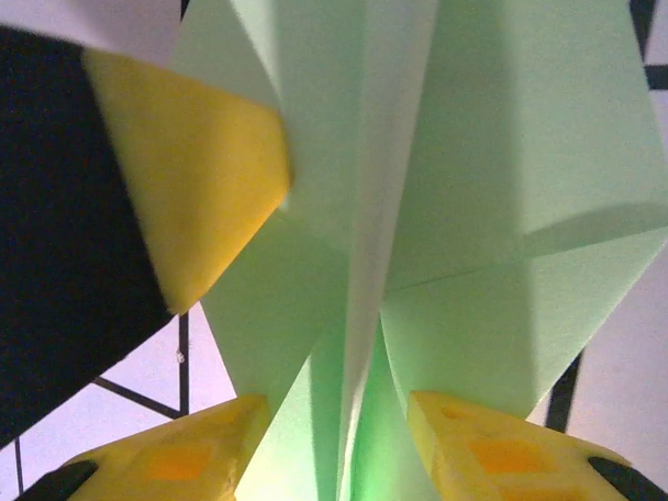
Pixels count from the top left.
What's the camera's distance to pixel (505, 165) in inches? -> 3.2
What's the camera's distance to pixel (245, 287) in inches? -> 4.1
What's the camera's distance to pixel (216, 335) in inches? -> 4.4
What's the camera's distance to pixel (138, 17) in inches? -> 4.7
What's the camera's distance to pixel (513, 431) in inches? -> 2.8
What's the camera's distance to pixel (173, 390) in inches? -> 5.3
Let me check the distance from pixel (138, 17) to pixel (245, 287). Measure in inches. -> 3.2
Determine whether pixel (223, 70) is located at a distance greater than 2 inches from the camera. -> yep
